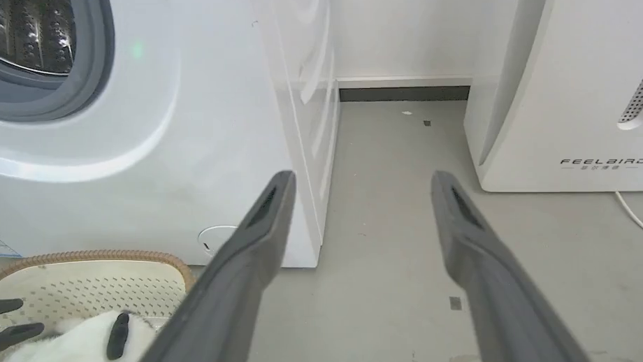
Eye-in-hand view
Operator: What is the distance between the camera and point [159, 237]? Tell me briefly.
Robot: That's 0.540 meters.
Operator: Can you tell how far the toy at [59, 360] is from the camera? Tell me briefly.
Robot: Around 0.412 meters.
Operator: Assess if the basket at [86, 255] is at a larger distance from the camera than the washing machine at [191, 123].
Robot: Yes.
Operator: Is the white FEELBIRD appliance at [609, 54] out past 0.8 meters from the camera?
Robot: No.
